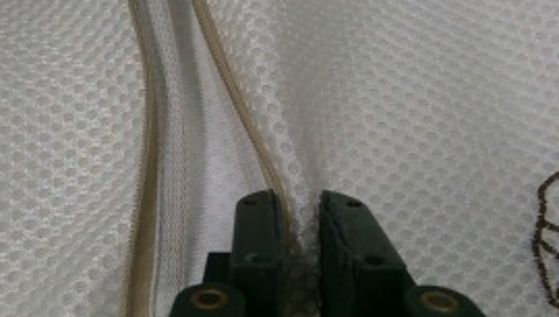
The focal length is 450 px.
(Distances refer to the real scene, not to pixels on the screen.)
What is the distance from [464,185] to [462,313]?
45 mm

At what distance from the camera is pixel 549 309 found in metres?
0.10

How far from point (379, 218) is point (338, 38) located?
1.91 inches

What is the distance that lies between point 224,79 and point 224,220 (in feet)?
0.10

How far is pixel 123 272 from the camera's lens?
8.6 centimetres

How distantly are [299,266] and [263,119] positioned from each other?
0.105 feet

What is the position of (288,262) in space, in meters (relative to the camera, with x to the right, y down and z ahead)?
(0.002, 0.021, 0.089)

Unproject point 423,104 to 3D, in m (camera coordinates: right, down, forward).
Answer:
(0.035, -0.013, 0.112)

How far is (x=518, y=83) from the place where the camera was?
117mm

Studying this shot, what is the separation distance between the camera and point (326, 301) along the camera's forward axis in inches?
3.27

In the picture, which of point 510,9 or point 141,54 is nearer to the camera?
point 141,54

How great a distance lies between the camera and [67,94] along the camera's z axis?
0.10 metres

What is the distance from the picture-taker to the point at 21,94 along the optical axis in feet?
0.34

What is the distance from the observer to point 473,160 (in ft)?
0.34

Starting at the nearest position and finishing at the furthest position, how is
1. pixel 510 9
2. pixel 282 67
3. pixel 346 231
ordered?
pixel 346 231 < pixel 282 67 < pixel 510 9

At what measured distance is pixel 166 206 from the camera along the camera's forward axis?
0.305ft

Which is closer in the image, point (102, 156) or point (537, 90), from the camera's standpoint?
point (102, 156)

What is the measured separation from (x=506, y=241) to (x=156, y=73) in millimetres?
87

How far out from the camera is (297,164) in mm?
96

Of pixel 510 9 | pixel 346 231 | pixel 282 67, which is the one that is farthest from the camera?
pixel 510 9

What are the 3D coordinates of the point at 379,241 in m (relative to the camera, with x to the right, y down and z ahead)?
(0.017, 0.014, 0.077)

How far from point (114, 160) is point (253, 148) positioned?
0.03 meters

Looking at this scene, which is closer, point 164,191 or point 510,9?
point 164,191
